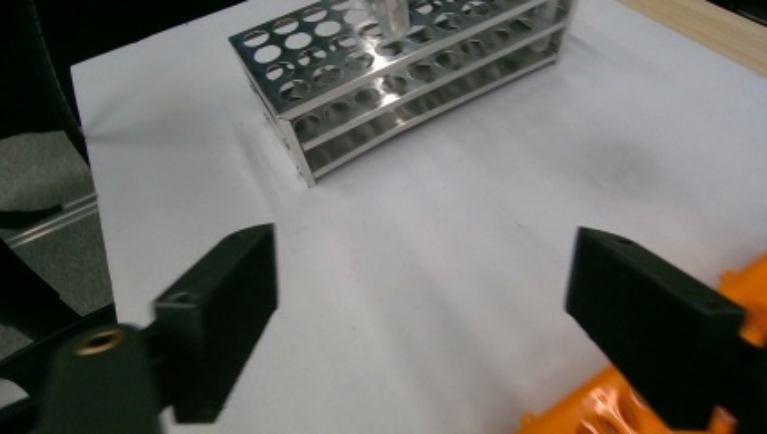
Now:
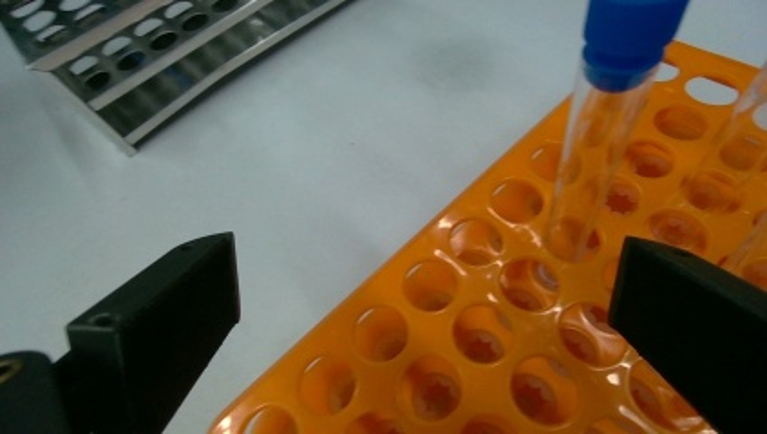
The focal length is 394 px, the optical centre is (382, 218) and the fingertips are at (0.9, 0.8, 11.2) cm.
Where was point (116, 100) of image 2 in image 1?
[323, 143]
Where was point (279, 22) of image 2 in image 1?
[473, 85]
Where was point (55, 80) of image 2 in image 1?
[290, 127]
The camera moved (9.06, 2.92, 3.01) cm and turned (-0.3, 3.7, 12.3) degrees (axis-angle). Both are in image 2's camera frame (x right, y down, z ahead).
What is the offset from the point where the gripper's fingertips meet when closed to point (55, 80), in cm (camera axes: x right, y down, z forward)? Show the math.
Match in image 1: (290, 127)
Lens distortion: small
With the camera's turn undone = (290, 127) rotated by (0.3, -3.7, -12.3) degrees = (245, 148)
Disparity in x = 245 − 55 = 190 px
Pixels from centre = 245 − 382 = -137 px
Depth = (focal length × move right − pixels from centre × move ahead) ÷ disparity = (394 × 9.06 − (-137) × 3.01) ÷ 190 = (3569.64 − (-412.37)) ÷ 190 = 3982.01 ÷ 190 = 21.0 cm
Right of the camera ≈ -17.6 cm
Down from the camera ≈ -7.4 cm
Offset = (right, down, depth) − fingertips = (-17.6, -7.4, 21.0) − (0.9, 0.8, 11.2) = (-18.5, -8.2, 9.8) cm
Between the fingers? no
